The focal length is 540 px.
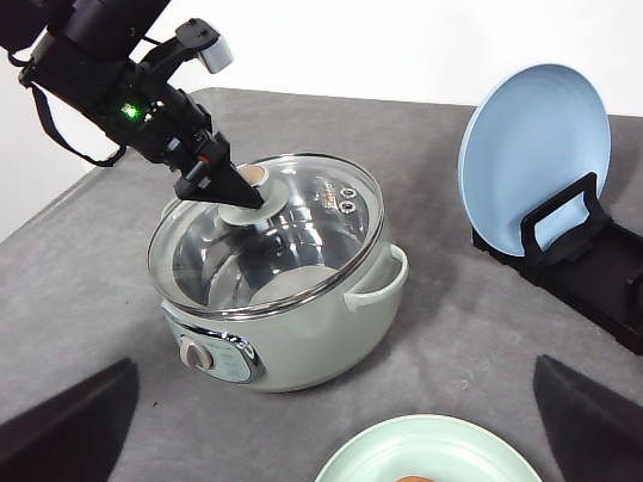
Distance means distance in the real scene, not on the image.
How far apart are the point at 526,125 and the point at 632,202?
17.7 cm

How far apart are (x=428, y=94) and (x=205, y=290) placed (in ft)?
1.748

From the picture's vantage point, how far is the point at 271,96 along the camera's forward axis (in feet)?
3.500

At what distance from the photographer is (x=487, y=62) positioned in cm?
81.3

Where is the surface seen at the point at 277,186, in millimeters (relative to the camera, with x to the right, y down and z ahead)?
(-43, -53, 524)

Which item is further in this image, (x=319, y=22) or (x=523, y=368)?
(x=319, y=22)

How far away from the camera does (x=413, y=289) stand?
61.5 cm

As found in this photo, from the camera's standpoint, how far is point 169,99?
43.3cm

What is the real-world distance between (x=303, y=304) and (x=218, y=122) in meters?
0.667

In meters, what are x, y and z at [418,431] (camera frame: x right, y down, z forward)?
(0.085, 0.168, 0.473)

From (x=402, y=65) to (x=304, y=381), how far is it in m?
0.589

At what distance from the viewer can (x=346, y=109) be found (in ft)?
3.134

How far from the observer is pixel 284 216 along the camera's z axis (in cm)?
62.5

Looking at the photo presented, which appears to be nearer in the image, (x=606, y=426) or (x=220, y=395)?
(x=606, y=426)

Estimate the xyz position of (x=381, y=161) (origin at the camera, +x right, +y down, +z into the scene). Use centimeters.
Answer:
(9.0, -12.0, 81.4)

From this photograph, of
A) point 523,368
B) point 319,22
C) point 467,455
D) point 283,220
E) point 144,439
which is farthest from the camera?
point 319,22

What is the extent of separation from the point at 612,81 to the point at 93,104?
2.190 feet

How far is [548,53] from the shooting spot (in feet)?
2.483

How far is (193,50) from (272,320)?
0.224m

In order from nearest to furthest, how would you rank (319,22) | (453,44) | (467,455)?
(467,455) < (453,44) < (319,22)

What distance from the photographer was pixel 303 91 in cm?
104.0

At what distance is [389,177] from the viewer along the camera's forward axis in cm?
78.1

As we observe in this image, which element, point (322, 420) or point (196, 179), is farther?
point (322, 420)
